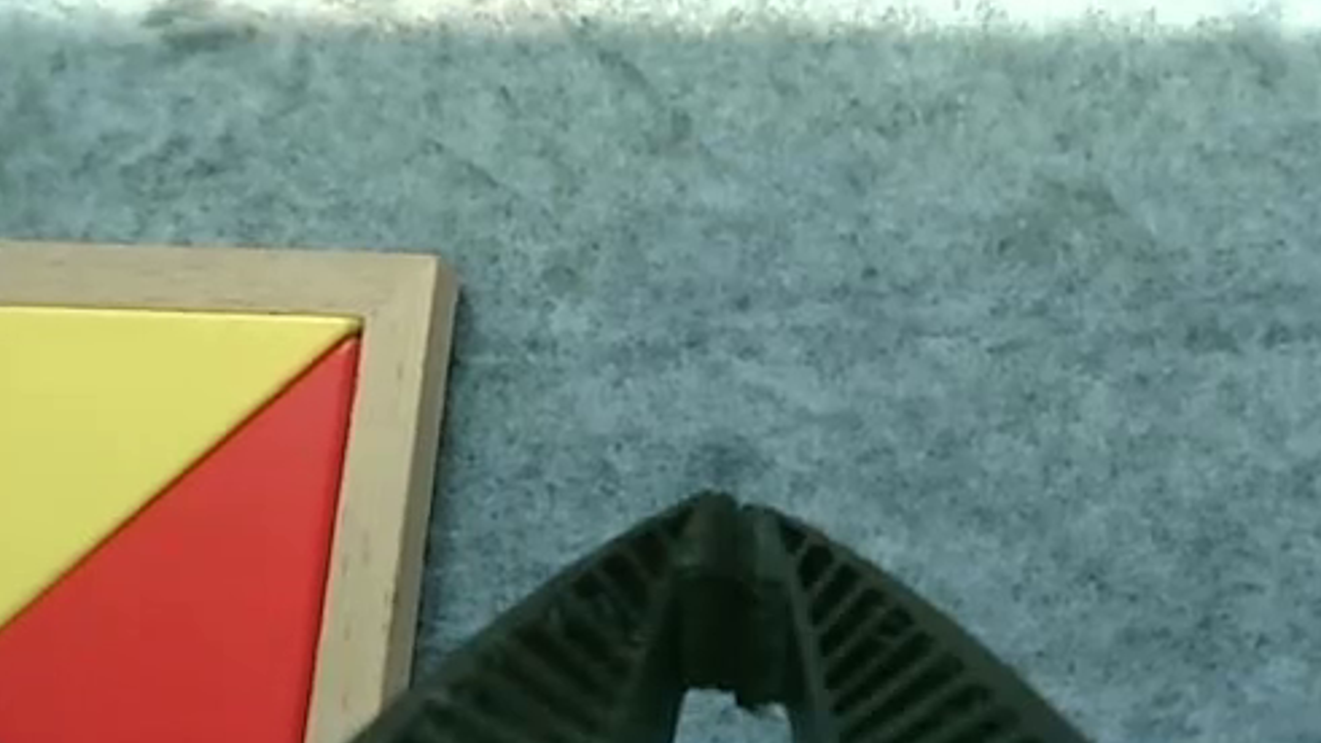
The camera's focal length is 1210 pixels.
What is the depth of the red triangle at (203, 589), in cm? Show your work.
Physical size ≈ 3.5 cm
Edge pixels: (140, 514), (305, 709)
Size in the image = √((305 − 140)² + (709 − 514)²) = 255 px
Distance = focal length × physical size ÷ size in the image = 1210 × 3.5 ÷ 255 = 16.6 cm
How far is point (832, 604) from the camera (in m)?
0.110
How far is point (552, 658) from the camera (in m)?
0.099
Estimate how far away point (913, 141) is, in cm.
18.2
